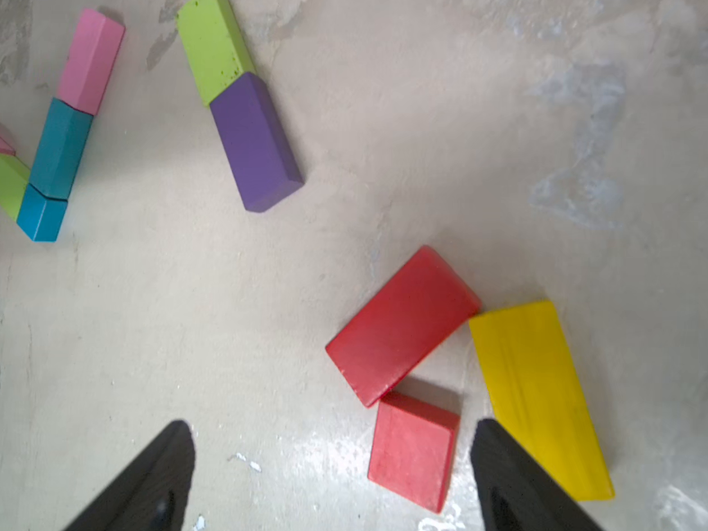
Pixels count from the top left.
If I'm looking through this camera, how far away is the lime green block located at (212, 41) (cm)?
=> 20.5cm
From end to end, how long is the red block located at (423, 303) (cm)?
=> 6.1cm
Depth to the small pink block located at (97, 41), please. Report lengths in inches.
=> 9.9in
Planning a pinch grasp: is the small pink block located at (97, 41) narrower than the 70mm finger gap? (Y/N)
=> Y
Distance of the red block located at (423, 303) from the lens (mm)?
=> 149mm
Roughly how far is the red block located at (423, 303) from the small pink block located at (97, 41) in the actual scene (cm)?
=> 26.2cm
